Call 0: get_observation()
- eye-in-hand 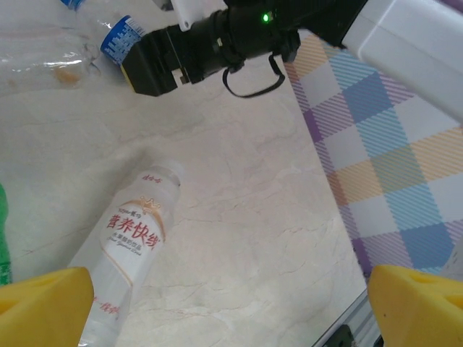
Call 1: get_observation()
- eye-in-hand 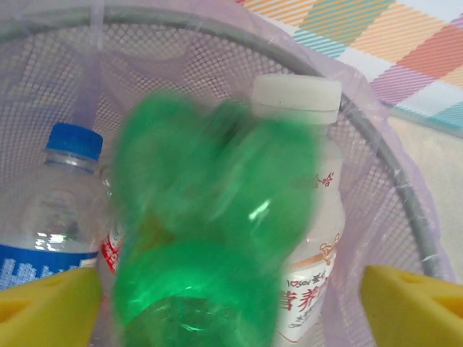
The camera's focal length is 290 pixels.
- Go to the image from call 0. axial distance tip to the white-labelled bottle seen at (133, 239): 13.4 cm
